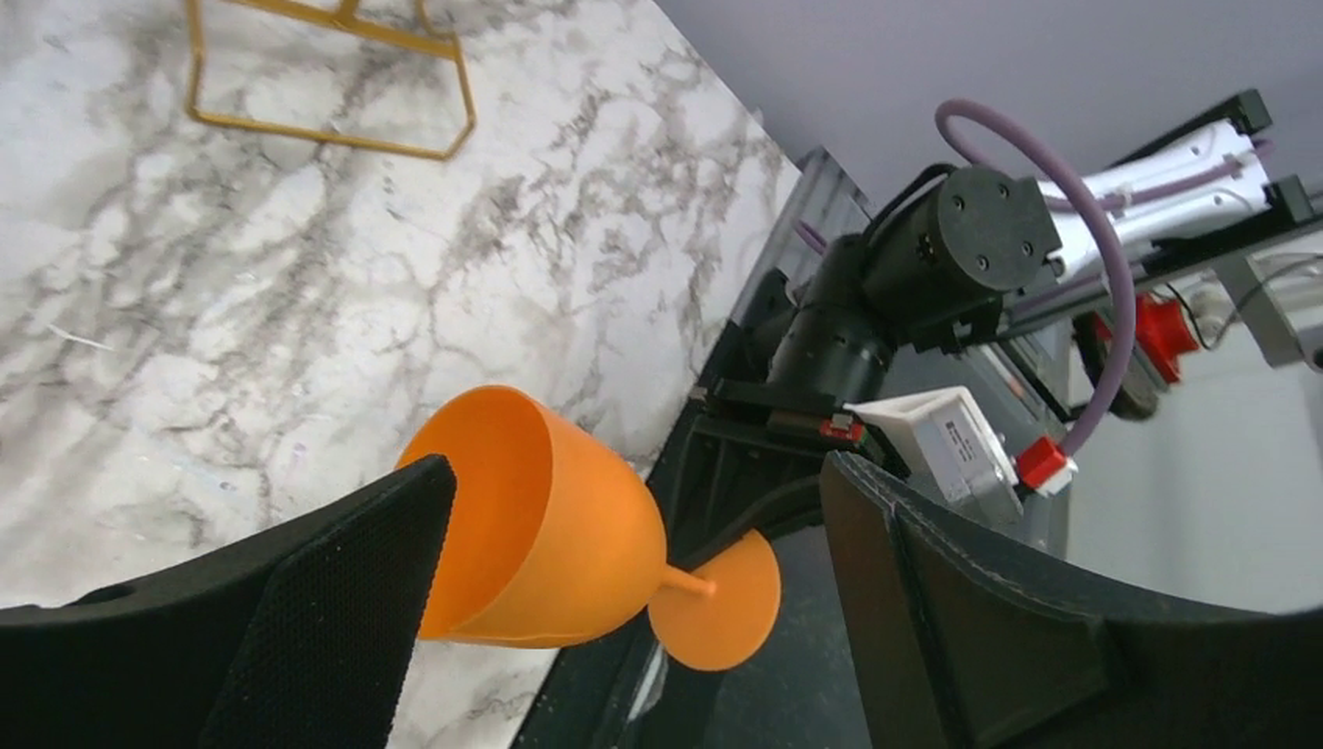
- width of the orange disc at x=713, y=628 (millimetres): 47
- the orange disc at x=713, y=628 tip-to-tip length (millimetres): 69
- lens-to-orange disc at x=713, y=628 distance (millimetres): 327
